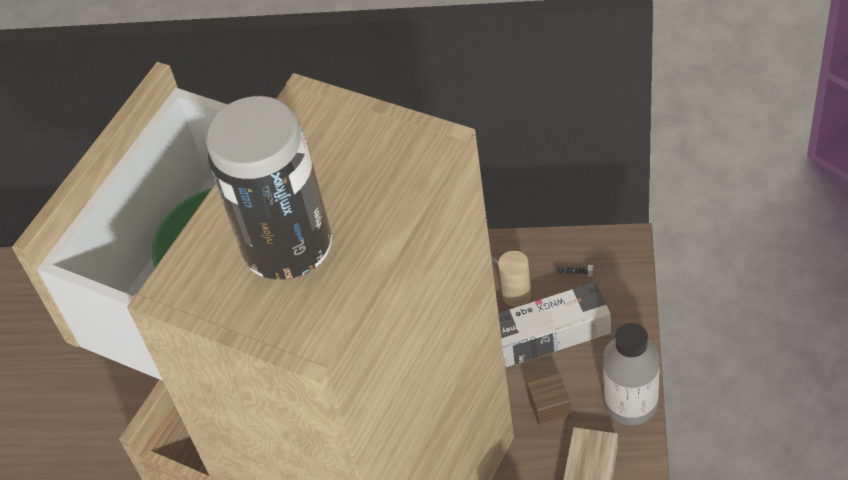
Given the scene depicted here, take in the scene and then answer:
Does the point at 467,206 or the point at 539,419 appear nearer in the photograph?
the point at 467,206

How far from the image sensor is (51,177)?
6.092 ft

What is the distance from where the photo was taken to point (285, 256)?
98.5 centimetres

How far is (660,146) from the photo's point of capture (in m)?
2.688

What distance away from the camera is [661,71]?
2.796m

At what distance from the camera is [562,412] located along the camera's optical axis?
142.6 centimetres

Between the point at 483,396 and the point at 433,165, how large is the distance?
12.15 inches

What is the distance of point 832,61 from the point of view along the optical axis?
243.0cm

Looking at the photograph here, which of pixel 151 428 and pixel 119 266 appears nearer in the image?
pixel 119 266

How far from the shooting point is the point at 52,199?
1.099m

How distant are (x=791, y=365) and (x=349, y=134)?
4.866 ft

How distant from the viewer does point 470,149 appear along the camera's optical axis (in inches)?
42.11

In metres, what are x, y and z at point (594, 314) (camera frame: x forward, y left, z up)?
(1.464, -0.170, -0.075)

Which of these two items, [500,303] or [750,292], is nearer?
[500,303]

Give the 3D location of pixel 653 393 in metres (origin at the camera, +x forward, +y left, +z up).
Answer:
(1.395, -0.219, -0.146)

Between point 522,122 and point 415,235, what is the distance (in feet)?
2.420

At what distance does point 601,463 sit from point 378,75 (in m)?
0.549
